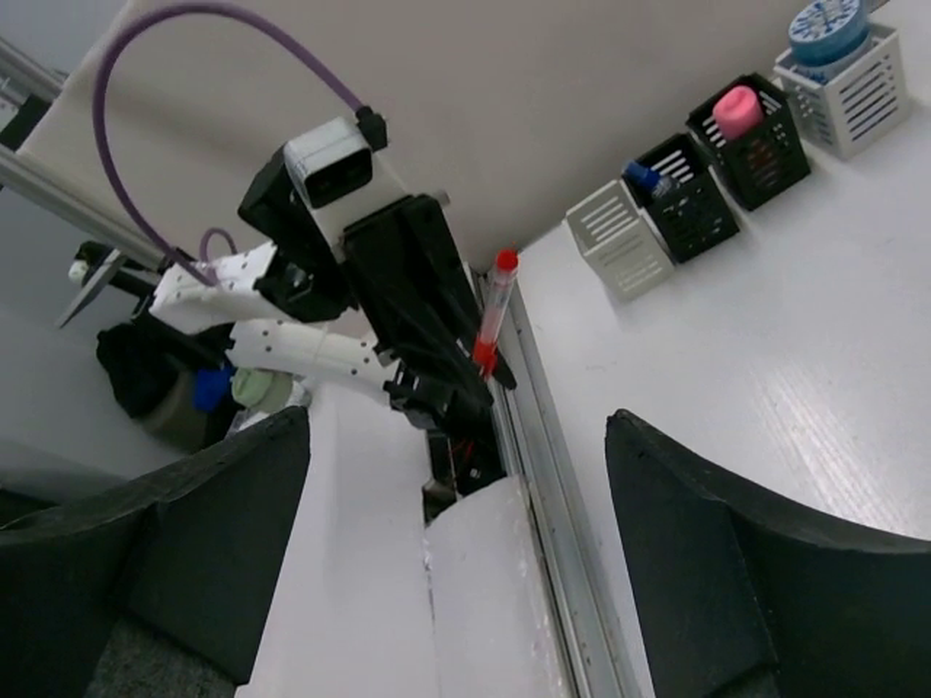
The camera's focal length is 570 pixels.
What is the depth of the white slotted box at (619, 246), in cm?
67.5
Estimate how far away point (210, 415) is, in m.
2.713
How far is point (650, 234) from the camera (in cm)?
62.4
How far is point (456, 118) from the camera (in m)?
0.763
